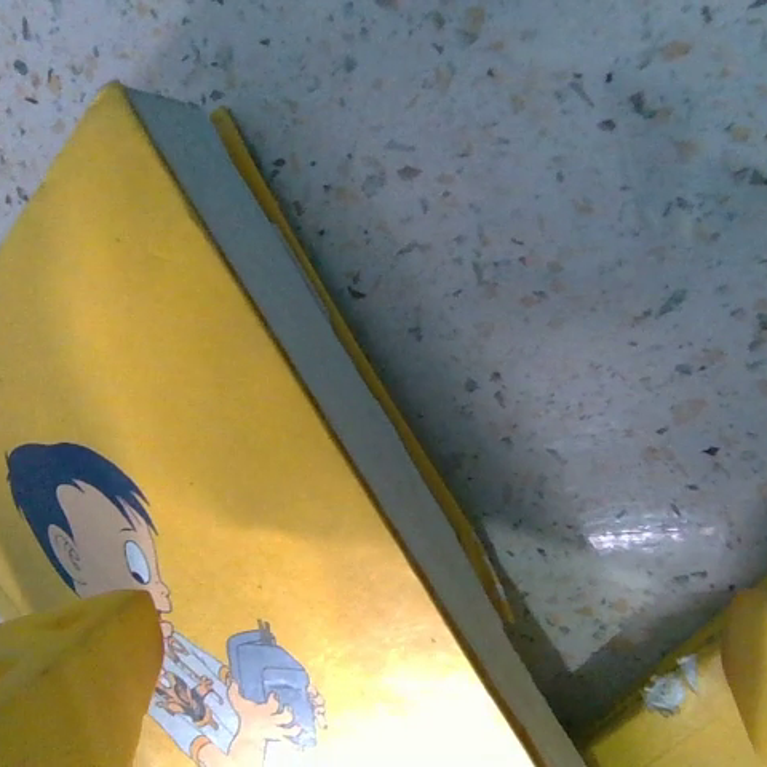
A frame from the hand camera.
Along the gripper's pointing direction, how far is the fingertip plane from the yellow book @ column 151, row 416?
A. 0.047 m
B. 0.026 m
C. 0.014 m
B.
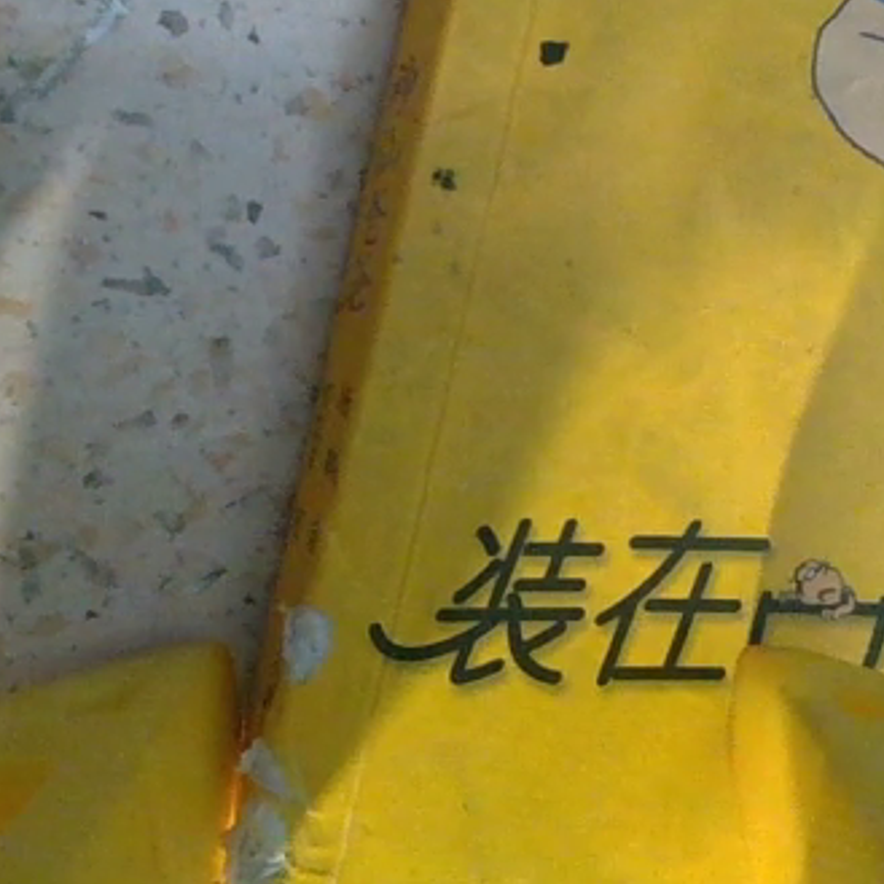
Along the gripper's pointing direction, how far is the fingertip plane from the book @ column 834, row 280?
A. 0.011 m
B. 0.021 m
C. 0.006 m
B.
